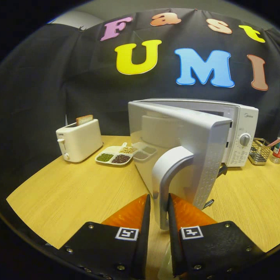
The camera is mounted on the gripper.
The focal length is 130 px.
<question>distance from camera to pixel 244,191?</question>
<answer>approx. 0.224 metres</answer>
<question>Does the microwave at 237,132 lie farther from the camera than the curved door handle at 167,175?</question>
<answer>yes</answer>
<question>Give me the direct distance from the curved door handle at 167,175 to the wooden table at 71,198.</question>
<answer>approx. 0.337 metres</answer>
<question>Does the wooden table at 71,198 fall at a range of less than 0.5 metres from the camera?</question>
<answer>yes</answer>
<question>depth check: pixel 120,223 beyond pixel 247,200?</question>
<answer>no</answer>
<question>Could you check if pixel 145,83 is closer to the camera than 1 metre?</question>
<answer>yes</answer>
